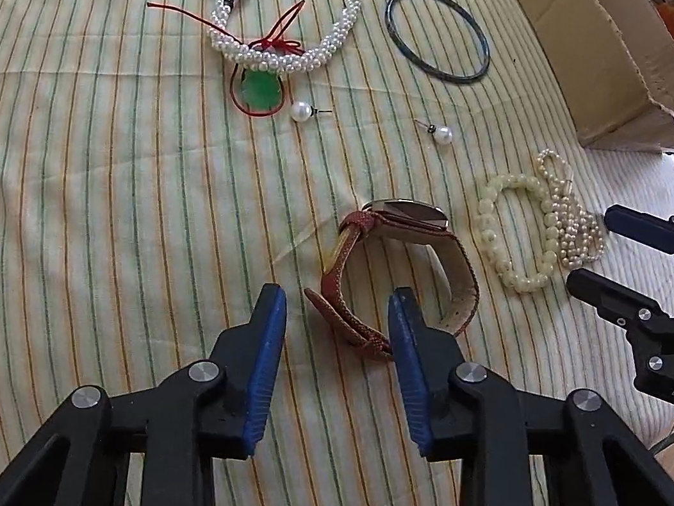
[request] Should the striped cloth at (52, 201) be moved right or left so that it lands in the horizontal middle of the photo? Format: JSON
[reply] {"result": "right"}
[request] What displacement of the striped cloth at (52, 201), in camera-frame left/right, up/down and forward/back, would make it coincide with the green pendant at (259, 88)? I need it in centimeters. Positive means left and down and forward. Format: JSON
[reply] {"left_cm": -7, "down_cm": -5, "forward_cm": 4}
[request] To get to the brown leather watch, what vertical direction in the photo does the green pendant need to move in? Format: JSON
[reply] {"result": "down"}
